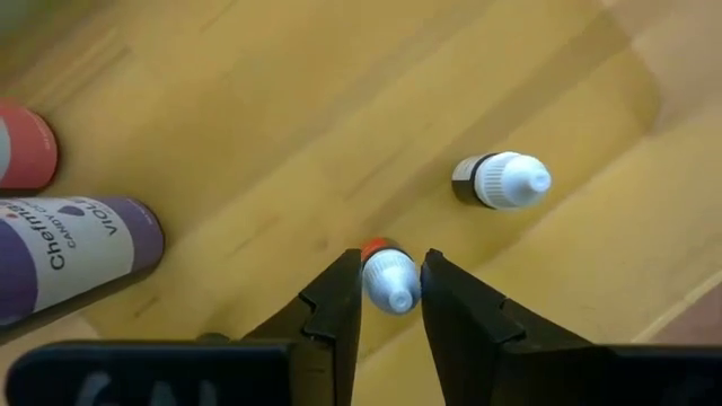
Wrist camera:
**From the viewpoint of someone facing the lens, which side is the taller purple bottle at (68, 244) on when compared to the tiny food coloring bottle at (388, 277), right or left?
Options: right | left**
right

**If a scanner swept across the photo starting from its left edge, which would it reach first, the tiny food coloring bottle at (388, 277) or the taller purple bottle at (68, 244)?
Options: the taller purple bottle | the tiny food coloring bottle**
the taller purple bottle

